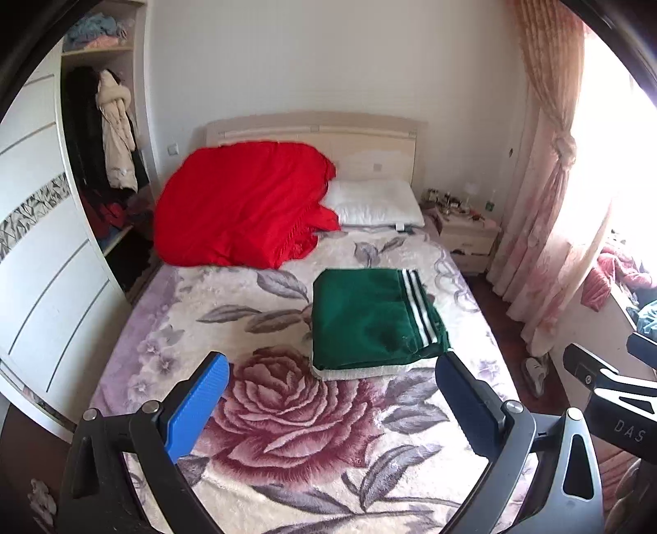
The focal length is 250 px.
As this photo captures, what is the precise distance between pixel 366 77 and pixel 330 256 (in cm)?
105.7

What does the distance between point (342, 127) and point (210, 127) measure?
0.82 metres

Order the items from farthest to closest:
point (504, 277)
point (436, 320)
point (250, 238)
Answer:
point (504, 277) > point (250, 238) > point (436, 320)

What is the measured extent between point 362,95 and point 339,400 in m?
1.47

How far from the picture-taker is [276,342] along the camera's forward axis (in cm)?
71.0

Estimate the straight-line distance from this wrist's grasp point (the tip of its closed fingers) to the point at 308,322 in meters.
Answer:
0.66

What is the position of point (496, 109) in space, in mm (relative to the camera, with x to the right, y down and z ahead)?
(1065, -1081, 1088)

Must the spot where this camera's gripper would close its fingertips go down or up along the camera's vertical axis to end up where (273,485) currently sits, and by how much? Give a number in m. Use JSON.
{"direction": "down", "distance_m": 0.398}

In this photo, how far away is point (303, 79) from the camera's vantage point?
110.9 cm

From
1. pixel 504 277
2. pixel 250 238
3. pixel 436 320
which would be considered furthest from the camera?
pixel 504 277

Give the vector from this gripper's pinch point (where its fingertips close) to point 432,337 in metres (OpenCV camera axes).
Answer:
(0.230, 0.095, 0.396)

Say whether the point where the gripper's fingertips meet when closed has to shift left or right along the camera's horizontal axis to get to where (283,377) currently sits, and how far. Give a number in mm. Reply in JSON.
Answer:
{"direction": "left", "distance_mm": 117}

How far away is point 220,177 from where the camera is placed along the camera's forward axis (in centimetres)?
101.7

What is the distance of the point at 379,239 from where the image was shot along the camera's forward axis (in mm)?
1149

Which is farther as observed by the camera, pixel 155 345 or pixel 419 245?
pixel 419 245

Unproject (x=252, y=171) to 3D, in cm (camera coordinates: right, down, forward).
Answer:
(-34.6, -48.0, 103.5)

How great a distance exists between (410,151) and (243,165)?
95.3 centimetres

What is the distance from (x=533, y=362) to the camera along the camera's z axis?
101.4 centimetres

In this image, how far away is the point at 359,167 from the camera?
55.13 inches

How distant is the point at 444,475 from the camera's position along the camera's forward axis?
1.345 ft

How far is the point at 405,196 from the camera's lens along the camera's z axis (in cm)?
128.3

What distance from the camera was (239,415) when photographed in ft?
1.71

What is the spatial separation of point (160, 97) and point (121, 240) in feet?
3.35

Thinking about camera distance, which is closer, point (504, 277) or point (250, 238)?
point (250, 238)

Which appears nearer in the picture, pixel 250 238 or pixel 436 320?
pixel 436 320

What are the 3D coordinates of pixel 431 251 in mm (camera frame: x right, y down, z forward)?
(468, -125, 1103)

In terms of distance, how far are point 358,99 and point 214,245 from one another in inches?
43.66
